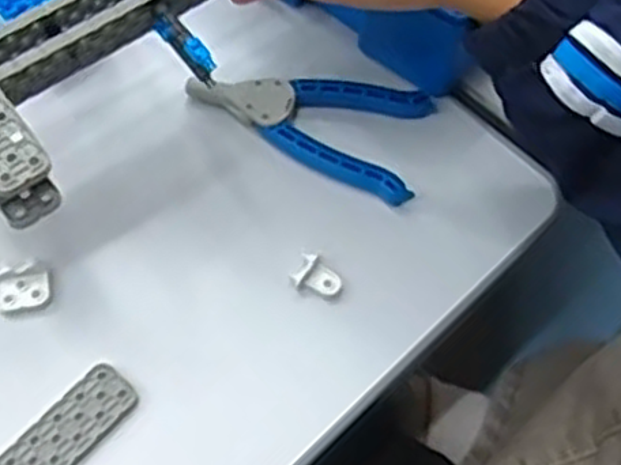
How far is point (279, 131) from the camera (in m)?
0.503
